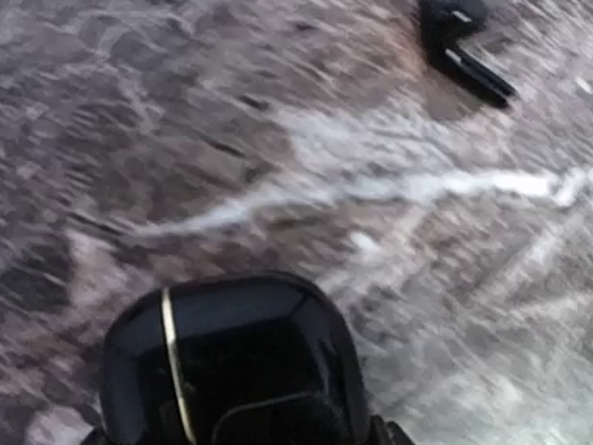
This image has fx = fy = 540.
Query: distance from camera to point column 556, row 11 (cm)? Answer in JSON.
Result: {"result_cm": 11.9}
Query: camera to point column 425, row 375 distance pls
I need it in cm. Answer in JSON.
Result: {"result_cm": 10.6}
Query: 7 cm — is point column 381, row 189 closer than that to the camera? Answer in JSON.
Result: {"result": false}
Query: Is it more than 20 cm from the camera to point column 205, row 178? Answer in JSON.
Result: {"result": false}
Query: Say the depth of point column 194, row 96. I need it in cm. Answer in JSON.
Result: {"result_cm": 10.7}
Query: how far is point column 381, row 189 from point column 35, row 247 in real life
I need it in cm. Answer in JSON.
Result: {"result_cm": 7.2}
